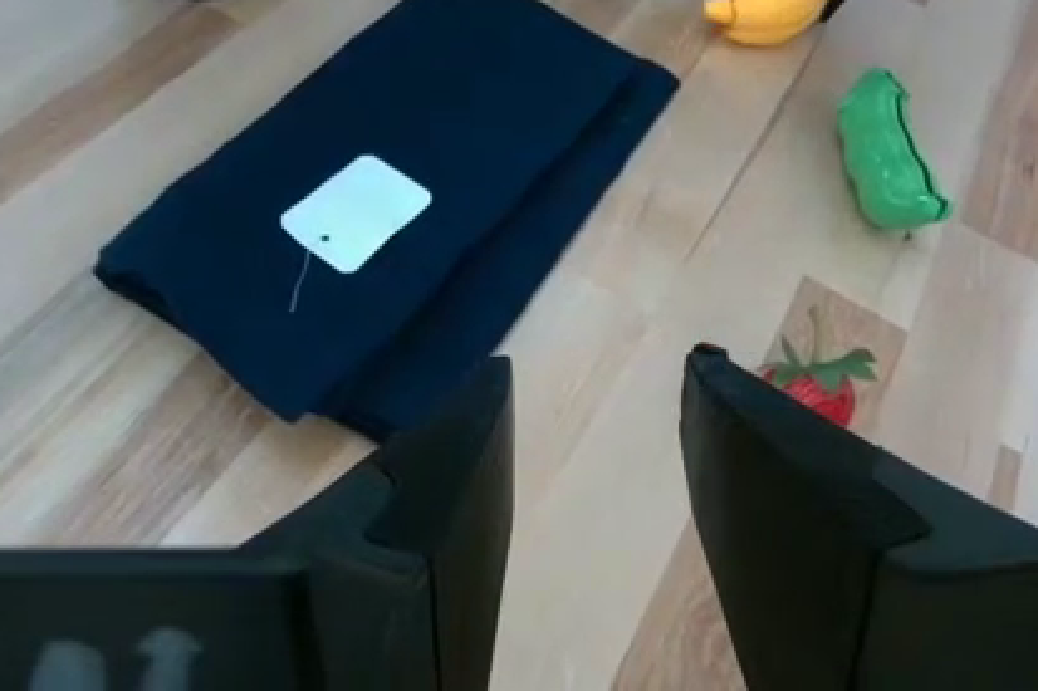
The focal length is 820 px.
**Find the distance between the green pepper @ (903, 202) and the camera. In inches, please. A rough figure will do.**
13

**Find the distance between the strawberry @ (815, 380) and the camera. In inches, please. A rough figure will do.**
11

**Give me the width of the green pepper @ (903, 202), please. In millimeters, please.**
28

